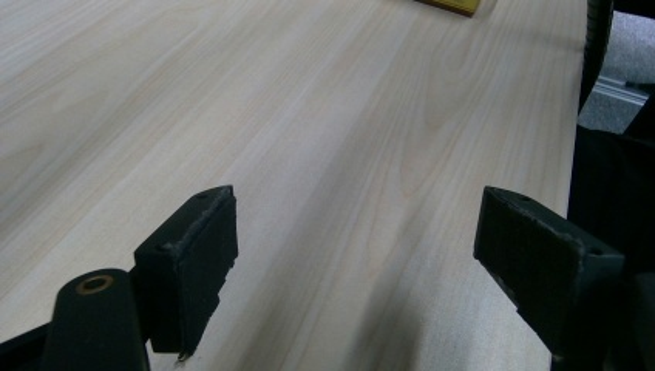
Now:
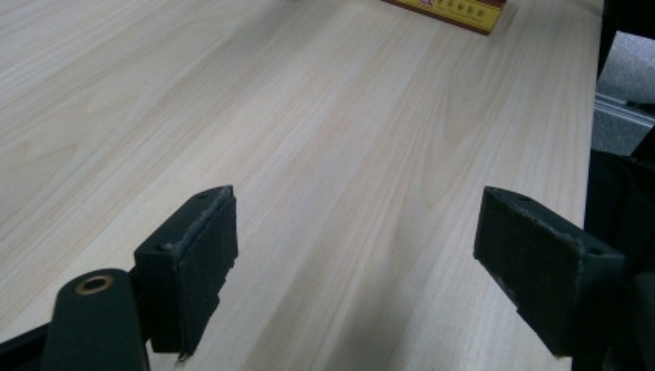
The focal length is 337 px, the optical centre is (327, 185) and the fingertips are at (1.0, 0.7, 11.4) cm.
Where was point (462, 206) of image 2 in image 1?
[442, 194]
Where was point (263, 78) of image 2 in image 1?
[237, 69]
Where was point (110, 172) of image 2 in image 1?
[77, 171]
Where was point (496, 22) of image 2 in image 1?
[480, 3]
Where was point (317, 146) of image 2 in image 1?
[292, 137]
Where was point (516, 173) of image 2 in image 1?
[498, 160]
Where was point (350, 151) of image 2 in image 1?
[326, 141]
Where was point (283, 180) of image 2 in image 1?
[256, 173]
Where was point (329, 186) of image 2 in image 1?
[304, 178]
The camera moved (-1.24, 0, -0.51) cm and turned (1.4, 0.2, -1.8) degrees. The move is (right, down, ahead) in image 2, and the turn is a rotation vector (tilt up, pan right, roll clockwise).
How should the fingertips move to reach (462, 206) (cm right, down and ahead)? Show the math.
Match in image 1: (442, 194)
Lens distortion: small
Corrected for the turn = (442, 194) rotated by (-1.4, -0.2, 1.8) degrees = (440, 206)
Disparity in x = 440 - 462 = -22 px
Pixels from centre = 440 - 327 = 113 px
Depth = (focal length * move right - pixels from centre * move ahead) / disparity = (337 * (-1.24) - 113 * (-0.51)) / (-22) = (-417.88 - (-57.63)) / (-22) = -360.25 / (-22) = 16.4 cm
Right of the camera = (x - centre x) * depth / focal length = (462 - 327) * 16.4 / 337 = 6.6 cm
Down from the camera = (y - centre y) * depth / focal length = (206 - 185) * 16.4 / 337 = 1.0 cm
From the fingertips = (right, down, depth) - fingertips = (6.6, 1.0, 16.4) - (1.0, 0.7, 11.4) = (5.6, 0.3, 5.0) cm
Between the fingers? no
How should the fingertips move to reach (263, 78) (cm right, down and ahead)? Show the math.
Match in image 1: (237, 69)
Lens distortion: small
Corrected for the turn = (237, 69) rotated by (-1.4, -0.2, 1.8) degrees = (240, 75)
Disparity in x = 240 - 263 = -23 px
Pixels from centre = 240 - 327 = -87 px
Depth = (focal length * move right - pixels from centre * move ahead) / disparity = (337 * (-1.24) - (-87) * (-0.51)) / (-23) = (-417.88 - 44.37) / (-23) = -462.25 / (-23) = 20.1 cm
Right of the camera = (x - centre x) * depth / focal length = (263 - 327) * 20.1 / 337 = -3.8 cm
Down from the camera = (y - centre y) * depth / focal length = (78 - 185) * 20.1 / 337 = -6.4 cm
From the fingertips = (right, down, depth) - fingertips = (-3.8, -6.4, 20.1) - (1.0, 0.7, 11.4) = (-4.8, -7.1, 8.7) cm
Between the fingers? no
